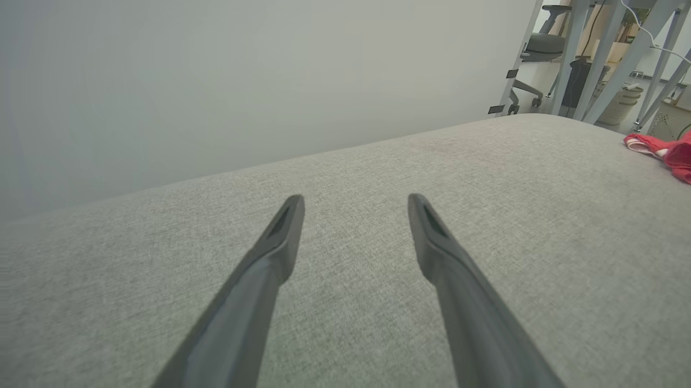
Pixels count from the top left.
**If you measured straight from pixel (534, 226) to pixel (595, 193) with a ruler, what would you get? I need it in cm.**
9.7 cm

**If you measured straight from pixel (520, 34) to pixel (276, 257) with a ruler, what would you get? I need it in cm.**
76.8 cm

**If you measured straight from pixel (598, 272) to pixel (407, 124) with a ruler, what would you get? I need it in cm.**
47.5 cm

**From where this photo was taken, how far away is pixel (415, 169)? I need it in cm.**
23.3 cm

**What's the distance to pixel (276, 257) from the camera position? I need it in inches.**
3.0 in

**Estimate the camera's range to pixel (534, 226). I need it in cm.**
17.0 cm

